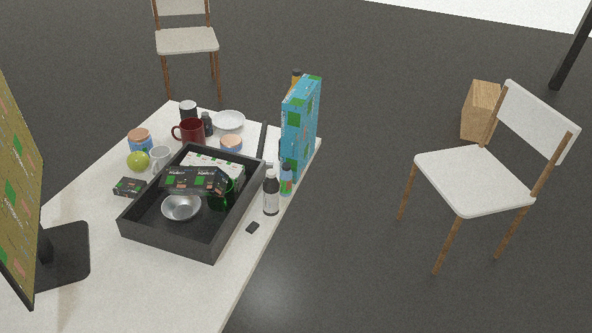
(1) Please identify which of the box at (129,187) and the bottle at (207,123) is nearest the camera.
Solution: The box is in front.
(2) depth of the can at (231,143)
Use m.
Solution: Around 1.49 m.
(3) I'm trying to tell which is farther from the camera, the surface at (55,320) or the surface at (464,171).
Solution: It would be the surface at (464,171).
(4) Depth of the surface at (195,280) from the viewer (m)?
Solution: About 1.08 m.
(5) Let me know the depth of the surface at (108,264). Use m.
Solution: It's 1.10 m away.
